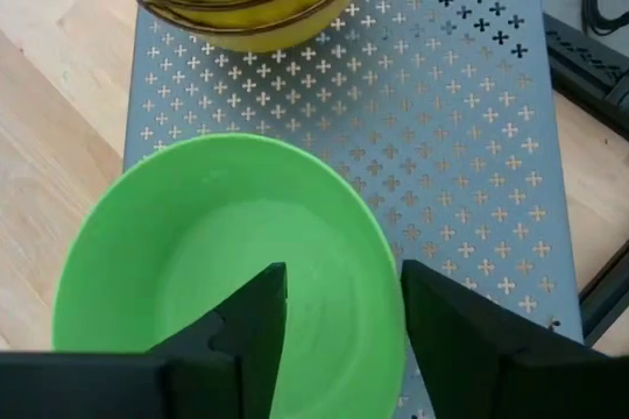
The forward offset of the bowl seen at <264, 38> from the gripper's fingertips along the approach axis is 0.080 m.
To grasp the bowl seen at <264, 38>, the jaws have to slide left.
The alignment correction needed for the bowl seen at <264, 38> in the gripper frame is 0.029 m left and 0.069 m up.
